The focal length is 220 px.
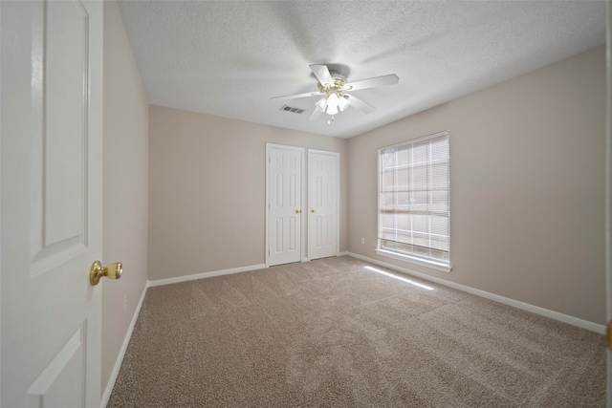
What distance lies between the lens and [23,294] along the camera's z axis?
0.37 metres

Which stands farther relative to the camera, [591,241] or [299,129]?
[299,129]

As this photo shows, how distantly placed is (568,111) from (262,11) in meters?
2.94

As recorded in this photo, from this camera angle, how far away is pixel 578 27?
69.4 inches

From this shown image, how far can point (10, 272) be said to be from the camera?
343mm

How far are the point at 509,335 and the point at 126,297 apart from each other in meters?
3.28

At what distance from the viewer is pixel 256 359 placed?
1661mm

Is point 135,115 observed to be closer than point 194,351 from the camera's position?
No

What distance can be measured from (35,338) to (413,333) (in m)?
2.33

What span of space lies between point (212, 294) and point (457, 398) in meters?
2.54

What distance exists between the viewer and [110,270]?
0.66 meters

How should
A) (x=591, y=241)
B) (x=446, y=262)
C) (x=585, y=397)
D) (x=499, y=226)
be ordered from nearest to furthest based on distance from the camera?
1. (x=585, y=397)
2. (x=591, y=241)
3. (x=499, y=226)
4. (x=446, y=262)

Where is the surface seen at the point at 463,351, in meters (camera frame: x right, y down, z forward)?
(1.24, 1.16, 1.76)

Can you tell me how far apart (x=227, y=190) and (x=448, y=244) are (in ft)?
11.2

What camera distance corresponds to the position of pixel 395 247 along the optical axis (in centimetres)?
397

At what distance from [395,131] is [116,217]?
3898 mm

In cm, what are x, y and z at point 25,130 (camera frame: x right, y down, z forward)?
(-48, -13, 38)

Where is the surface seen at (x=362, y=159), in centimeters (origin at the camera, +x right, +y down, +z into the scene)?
(115, -91, 451)

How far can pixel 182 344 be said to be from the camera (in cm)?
183

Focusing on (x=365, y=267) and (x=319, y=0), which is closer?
(x=319, y=0)

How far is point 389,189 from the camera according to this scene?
398 centimetres

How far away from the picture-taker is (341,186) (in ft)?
15.8

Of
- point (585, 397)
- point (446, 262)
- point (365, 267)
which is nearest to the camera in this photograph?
point (585, 397)
